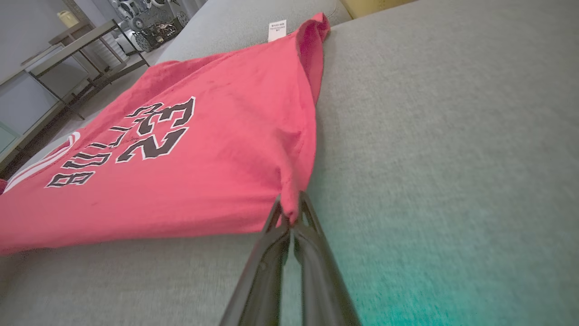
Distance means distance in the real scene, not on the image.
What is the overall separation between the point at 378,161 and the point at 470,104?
7.0 centimetres

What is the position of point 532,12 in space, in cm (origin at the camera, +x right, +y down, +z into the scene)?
(21.1, -14.7, 17.7)

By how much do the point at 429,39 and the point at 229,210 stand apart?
8.75 inches

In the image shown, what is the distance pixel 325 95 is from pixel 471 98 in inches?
3.88

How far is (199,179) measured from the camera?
6.07 inches

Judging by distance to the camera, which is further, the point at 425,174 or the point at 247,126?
the point at 247,126

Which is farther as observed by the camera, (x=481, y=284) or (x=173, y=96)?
(x=173, y=96)

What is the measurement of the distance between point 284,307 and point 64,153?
13.15 inches

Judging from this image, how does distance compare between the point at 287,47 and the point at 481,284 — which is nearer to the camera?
the point at 481,284

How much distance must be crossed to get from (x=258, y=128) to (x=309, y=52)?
0.117 m

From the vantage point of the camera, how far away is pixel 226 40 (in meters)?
0.509

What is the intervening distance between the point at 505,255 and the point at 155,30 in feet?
11.594

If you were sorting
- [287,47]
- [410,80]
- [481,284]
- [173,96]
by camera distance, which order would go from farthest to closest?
[173,96], [287,47], [410,80], [481,284]

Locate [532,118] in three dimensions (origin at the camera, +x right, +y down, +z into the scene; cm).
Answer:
(13.4, -3.5, 11.7)

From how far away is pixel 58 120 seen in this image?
2.085 metres

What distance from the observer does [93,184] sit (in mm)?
188

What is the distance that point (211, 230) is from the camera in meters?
0.129

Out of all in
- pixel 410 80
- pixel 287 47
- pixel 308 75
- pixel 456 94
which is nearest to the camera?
pixel 456 94

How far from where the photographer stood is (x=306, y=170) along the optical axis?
0.430 ft

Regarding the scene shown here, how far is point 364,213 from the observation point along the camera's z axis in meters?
0.117

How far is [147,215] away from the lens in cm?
14.0

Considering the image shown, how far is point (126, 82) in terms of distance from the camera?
2.019m

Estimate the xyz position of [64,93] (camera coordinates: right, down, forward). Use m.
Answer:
(-2.065, -0.798, 1.936)
